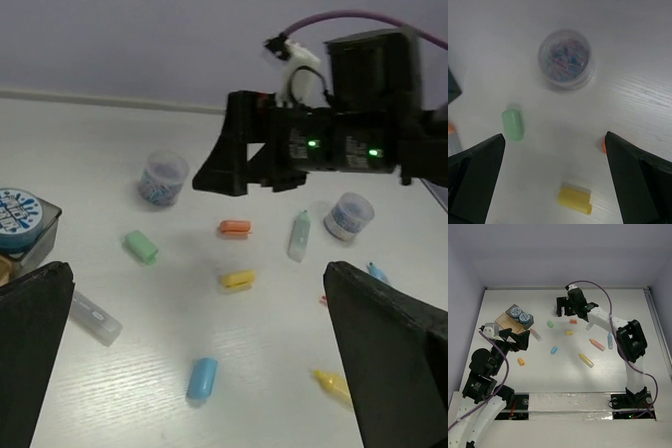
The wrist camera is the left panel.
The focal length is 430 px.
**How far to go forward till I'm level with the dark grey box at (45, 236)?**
roughly 0.184 m

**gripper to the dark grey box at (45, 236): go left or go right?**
left

